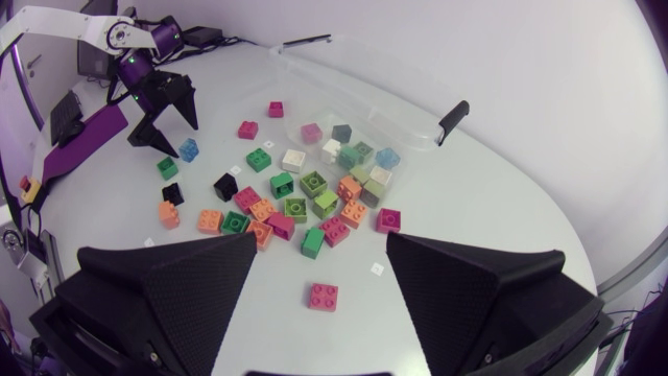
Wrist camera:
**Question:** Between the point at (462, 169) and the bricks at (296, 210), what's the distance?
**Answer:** 36.5 centimeters or so.

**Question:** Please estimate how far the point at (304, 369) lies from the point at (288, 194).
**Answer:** Just about 25.9 centimeters.

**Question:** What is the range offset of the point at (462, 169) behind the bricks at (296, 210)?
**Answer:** 11.2 centimeters more distance.

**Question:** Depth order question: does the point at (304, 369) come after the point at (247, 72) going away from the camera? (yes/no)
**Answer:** no

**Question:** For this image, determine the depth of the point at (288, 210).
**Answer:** The depth is 34.3 centimeters.

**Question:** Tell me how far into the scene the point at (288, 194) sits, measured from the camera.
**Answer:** Looks like 37.5 centimeters.

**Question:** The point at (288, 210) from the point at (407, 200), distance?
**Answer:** Roughly 20.1 centimeters in a straight line.

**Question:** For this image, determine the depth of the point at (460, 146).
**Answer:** About 50.6 centimeters from the camera.

